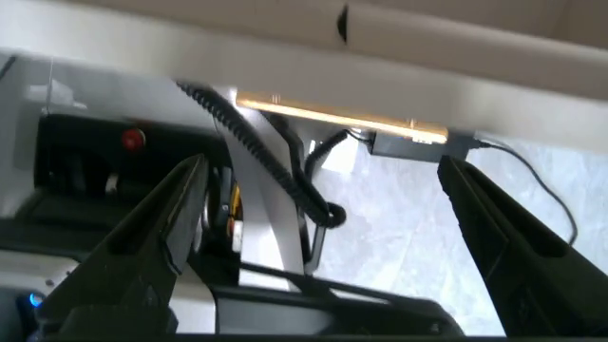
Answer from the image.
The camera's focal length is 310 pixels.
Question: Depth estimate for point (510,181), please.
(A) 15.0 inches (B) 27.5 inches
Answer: B

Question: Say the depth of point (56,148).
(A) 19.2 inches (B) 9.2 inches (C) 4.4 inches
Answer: A

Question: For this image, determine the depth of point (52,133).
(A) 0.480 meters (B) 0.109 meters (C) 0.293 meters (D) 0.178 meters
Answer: A

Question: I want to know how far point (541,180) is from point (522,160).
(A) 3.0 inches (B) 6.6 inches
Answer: A

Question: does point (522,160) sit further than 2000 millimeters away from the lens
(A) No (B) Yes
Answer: A

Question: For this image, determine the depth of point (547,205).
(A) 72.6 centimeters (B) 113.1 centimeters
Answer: A

